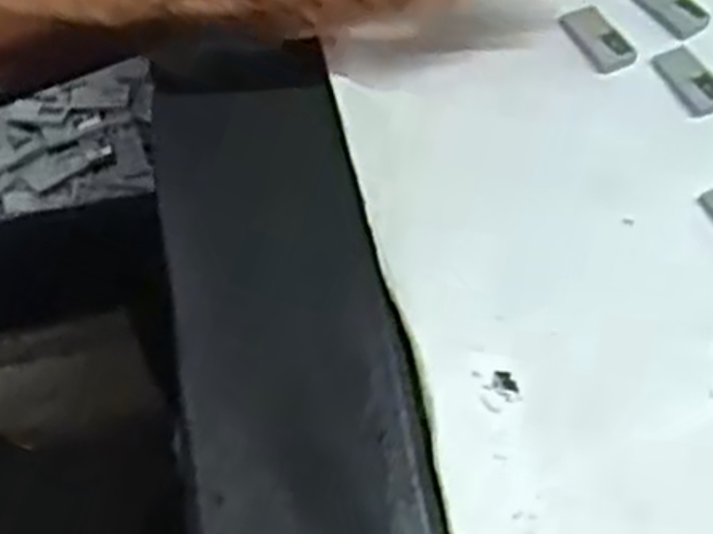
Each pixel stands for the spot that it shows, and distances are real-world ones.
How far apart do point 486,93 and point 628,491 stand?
0.134 meters

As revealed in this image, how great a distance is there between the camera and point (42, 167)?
52.9cm

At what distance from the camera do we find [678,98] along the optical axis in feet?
1.136

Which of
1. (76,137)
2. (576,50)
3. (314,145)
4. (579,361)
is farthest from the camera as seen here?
(76,137)

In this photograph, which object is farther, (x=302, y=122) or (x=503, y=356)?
(x=302, y=122)

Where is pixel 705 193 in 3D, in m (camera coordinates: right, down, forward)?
(0.105, -0.022, 0.321)

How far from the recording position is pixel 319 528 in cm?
26.4

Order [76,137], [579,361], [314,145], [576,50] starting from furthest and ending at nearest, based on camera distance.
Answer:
[76,137]
[576,50]
[314,145]
[579,361]

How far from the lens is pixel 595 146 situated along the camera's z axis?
0.334 m

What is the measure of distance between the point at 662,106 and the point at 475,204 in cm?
7.5

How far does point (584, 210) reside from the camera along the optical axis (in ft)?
1.042

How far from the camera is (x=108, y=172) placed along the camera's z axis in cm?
53.3

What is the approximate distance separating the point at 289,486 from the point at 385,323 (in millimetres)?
49

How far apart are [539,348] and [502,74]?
4.04 inches

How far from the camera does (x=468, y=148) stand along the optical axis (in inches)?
13.01

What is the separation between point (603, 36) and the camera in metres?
0.358

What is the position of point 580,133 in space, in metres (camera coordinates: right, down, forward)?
(0.070, -0.042, 0.335)

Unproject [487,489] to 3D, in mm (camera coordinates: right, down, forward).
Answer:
(33, 56, 276)

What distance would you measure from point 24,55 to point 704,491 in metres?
0.222

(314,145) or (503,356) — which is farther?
(314,145)

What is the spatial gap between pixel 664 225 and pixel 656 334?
39 millimetres

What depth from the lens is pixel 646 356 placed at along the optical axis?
295mm

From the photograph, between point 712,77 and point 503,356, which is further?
point 712,77
